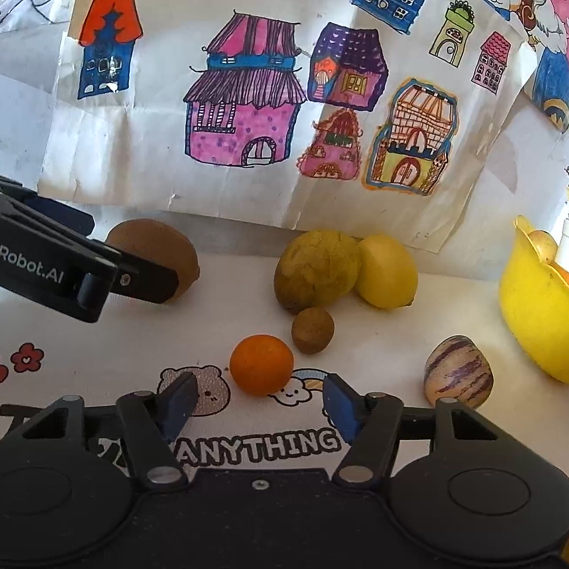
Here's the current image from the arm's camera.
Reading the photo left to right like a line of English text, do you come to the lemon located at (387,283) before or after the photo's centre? after
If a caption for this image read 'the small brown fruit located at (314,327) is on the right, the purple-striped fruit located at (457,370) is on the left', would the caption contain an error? yes
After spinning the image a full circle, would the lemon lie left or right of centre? right
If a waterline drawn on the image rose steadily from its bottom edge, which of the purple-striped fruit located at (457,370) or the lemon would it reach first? the purple-striped fruit
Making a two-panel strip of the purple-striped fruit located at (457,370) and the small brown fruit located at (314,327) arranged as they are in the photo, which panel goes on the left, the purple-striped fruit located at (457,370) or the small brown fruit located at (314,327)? the small brown fruit
